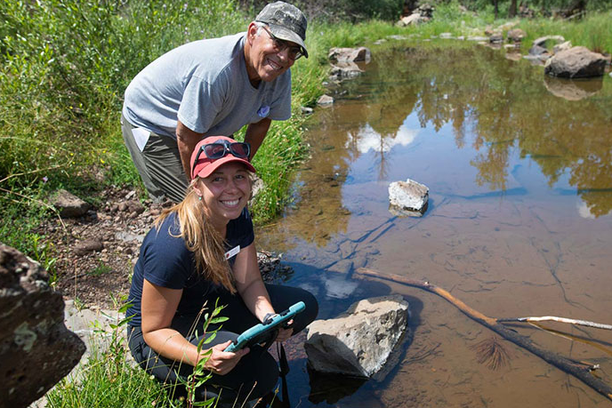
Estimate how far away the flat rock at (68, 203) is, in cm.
375.8
